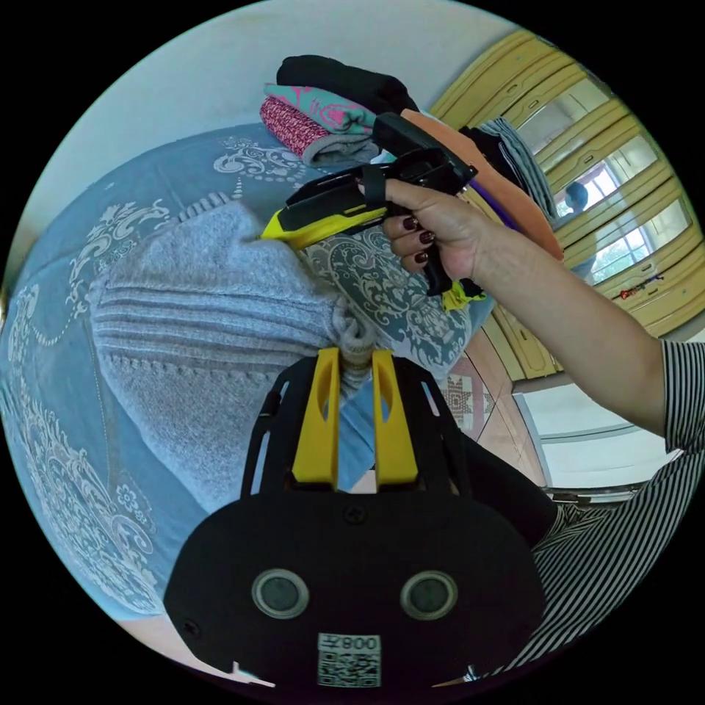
[INFO] camera-to-surface at (467, 393) distance: 4.3 ft
[INFO] camera-to-surface at (504, 372) distance: 5.2 ft
[INFO] camera-to-surface at (508, 474) distance: 1.0 ft
[INFO] camera-to-surface at (499, 393) distance: 5.0 ft
[INFO] camera-to-surface at (513, 476) distance: 1.0 ft
